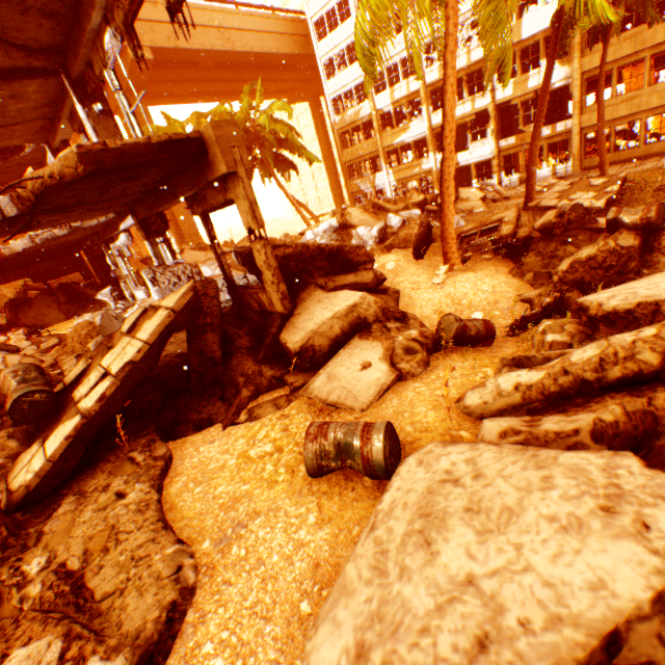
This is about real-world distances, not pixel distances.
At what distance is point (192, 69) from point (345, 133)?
48.4 feet

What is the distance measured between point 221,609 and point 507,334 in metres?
6.01

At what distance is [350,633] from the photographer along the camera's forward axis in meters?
1.64

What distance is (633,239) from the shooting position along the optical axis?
654 cm

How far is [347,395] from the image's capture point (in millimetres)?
4461

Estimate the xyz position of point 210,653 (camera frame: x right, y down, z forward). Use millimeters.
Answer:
(-805, 2113, 2191)

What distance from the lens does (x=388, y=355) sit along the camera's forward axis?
510 centimetres

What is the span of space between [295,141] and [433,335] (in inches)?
1008

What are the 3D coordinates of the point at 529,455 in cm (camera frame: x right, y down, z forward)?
(130, 82, 220)

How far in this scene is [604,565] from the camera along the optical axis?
145 cm

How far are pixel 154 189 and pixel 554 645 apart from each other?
8.11 meters

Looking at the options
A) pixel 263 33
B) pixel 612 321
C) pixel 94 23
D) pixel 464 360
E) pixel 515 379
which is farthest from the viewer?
pixel 263 33

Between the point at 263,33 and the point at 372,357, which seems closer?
the point at 372,357

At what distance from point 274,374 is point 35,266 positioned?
50.2 ft

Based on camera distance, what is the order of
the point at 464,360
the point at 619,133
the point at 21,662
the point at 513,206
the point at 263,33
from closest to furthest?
the point at 21,662 → the point at 464,360 → the point at 513,206 → the point at 263,33 → the point at 619,133

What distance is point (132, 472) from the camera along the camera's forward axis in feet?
13.6

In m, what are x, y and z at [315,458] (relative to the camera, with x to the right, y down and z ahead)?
(-0.16, 1.19, 3.14)

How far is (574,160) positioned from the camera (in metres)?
22.1

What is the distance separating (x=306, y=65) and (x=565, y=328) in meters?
44.5

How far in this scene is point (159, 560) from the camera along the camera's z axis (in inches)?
110

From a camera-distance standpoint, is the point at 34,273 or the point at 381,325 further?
the point at 34,273

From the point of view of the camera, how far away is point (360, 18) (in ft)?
18.6

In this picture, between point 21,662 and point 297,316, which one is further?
point 297,316
